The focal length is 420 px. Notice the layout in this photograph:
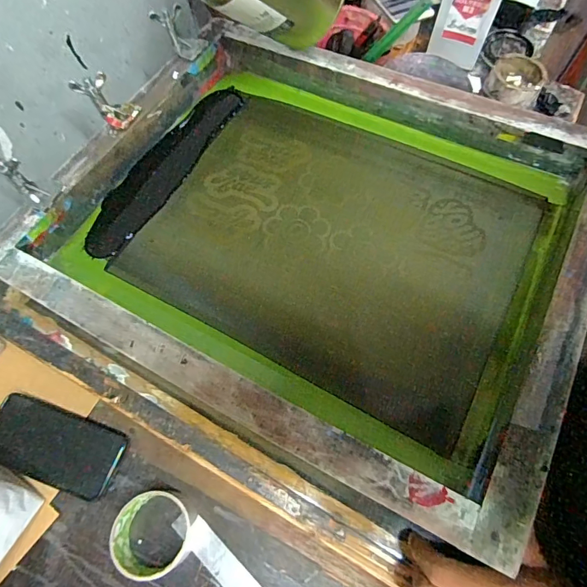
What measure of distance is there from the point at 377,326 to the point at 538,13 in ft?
2.822

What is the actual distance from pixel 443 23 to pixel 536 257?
558 millimetres

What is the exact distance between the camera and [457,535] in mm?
271

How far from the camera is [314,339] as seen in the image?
15.12 inches

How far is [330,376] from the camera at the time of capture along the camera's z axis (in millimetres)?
368

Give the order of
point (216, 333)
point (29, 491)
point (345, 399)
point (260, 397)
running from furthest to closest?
point (29, 491) > point (216, 333) > point (345, 399) > point (260, 397)

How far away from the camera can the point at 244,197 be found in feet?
1.511

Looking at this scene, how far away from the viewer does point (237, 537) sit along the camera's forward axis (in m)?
0.493

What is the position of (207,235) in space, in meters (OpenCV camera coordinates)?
(-0.090, -0.061, 0.443)

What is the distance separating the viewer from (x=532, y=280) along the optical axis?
38.7cm

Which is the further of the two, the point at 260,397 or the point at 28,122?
the point at 28,122

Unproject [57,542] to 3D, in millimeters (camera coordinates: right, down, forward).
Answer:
(-269, 284, 493)

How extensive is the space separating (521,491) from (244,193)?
36.8cm

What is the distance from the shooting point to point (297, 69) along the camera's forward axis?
19.87 inches

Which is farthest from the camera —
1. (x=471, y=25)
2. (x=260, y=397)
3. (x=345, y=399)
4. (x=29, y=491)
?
(x=471, y=25)

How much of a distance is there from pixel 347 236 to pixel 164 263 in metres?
0.189

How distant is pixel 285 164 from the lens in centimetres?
47.5

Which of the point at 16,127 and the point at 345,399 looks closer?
the point at 345,399

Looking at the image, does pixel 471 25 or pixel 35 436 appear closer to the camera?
pixel 35 436

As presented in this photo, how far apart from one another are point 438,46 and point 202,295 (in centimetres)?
68.5

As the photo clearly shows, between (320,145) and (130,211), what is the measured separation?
23.1 centimetres

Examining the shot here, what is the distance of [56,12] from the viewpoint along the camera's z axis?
1.613 ft

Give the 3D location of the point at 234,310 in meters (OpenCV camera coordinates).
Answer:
(-0.056, 0.016, 0.402)
